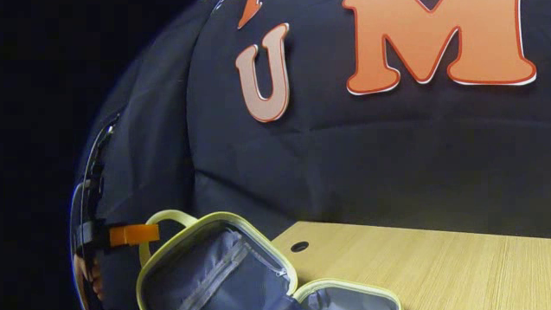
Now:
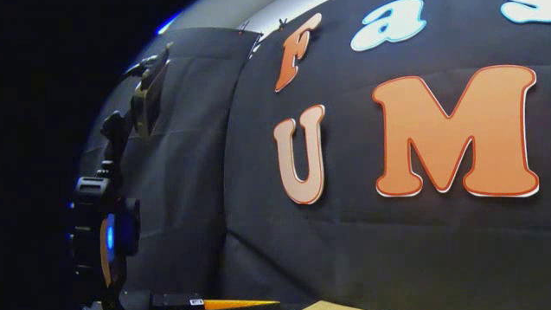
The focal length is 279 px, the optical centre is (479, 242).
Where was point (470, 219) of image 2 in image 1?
[455, 111]
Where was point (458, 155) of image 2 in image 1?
[442, 45]
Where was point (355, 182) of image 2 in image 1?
[324, 87]
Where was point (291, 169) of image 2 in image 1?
[254, 90]
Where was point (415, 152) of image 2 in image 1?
[391, 47]
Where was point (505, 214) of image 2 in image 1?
[496, 104]
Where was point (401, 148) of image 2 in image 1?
[375, 45]
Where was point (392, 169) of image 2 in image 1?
[364, 67]
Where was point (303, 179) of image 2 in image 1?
[267, 97]
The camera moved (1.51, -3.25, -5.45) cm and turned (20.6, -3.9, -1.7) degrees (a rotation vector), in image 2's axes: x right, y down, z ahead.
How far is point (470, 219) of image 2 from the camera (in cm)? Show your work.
In image 1: (455, 111)
Lens distortion: too large to triangulate
Depth by eye ≈ 55.4 cm
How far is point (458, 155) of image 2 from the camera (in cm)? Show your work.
In image 1: (442, 45)
Lens distortion: too large to triangulate
Depth by eye ≈ 51.3 cm
